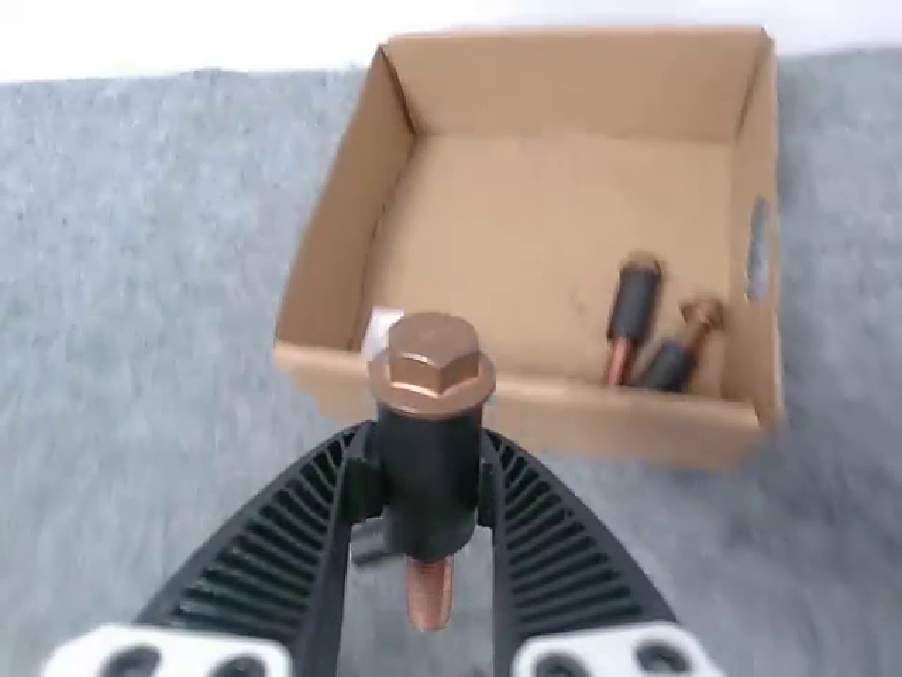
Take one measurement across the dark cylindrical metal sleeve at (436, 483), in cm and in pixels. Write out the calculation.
True size ≈ 1.7 cm
Endpoints: (386, 484), (479, 483)
Apparent size = √((479 − 386)² + (484 − 483)²) = 93 px
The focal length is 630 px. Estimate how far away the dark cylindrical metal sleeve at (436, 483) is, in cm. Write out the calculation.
Depth = focal length × true size / apparent size = 630 × 1.7 / 93 = 11.5 cm
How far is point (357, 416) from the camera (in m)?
0.30
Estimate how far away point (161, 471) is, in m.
0.32
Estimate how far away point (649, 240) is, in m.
0.33
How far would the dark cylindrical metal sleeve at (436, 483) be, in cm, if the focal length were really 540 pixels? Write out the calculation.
Depth = focal length × true size / apparent size = 540 × 1.7 / 93 = 9.9 cm
